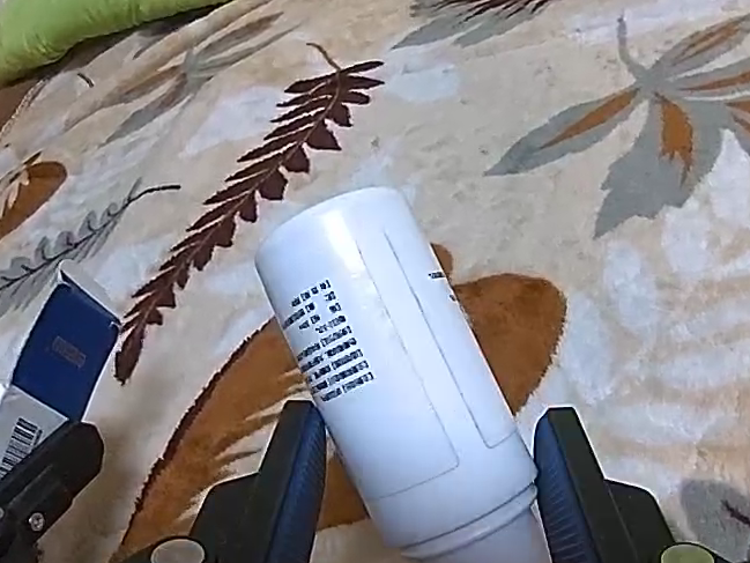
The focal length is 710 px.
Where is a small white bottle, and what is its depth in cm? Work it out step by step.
Position in the image: (376, 330)
Endpoints: (359, 493), (513, 420)
Size in the image = sqrt((513 - 359)^2 + (493 - 420)^2) = 170 px
Real size: about 2.8 cm
Distance = focal length * real size / size in the image = 710 * 2.8 / 170 = 11.7 cm
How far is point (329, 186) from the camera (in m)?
0.33
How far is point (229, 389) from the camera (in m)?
0.25
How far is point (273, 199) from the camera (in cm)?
34.1
